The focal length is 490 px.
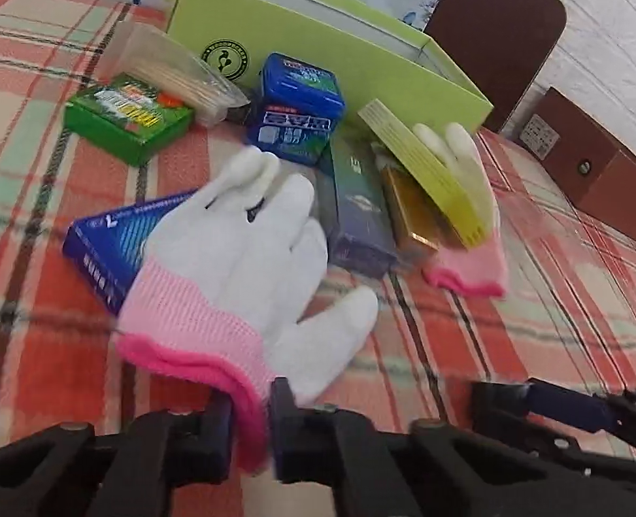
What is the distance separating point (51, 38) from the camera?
1.029 feet

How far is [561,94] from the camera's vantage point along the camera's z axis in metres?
0.653

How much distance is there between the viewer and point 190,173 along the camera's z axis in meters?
0.275

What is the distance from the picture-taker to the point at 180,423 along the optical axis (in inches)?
3.74

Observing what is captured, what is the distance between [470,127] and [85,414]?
37.6cm

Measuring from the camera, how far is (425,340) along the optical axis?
0.264 m

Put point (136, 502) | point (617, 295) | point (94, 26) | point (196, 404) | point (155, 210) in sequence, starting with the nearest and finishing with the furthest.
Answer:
point (136, 502), point (196, 404), point (155, 210), point (94, 26), point (617, 295)

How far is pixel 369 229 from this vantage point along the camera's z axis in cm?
27.6

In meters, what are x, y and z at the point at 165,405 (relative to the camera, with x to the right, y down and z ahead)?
(-0.055, 0.053, 0.164)

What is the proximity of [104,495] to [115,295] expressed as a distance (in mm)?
117

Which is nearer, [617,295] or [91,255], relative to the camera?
[91,255]

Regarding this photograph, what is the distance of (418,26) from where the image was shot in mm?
557

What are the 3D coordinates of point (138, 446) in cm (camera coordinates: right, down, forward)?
(-3.2, 3.5, 8.0)

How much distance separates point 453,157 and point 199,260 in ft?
0.883

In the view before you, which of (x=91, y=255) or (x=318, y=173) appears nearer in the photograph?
(x=91, y=255)

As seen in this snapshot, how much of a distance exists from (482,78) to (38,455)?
69.1 centimetres

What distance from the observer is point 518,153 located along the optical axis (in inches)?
25.61

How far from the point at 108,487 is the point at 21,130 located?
0.238 m

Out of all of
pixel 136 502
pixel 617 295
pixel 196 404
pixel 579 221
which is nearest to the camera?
pixel 136 502

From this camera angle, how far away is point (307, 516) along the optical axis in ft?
0.521

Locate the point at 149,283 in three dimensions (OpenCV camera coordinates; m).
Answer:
(-0.051, 0.008, 0.141)

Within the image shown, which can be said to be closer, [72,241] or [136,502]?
[136,502]

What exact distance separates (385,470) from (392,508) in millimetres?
11
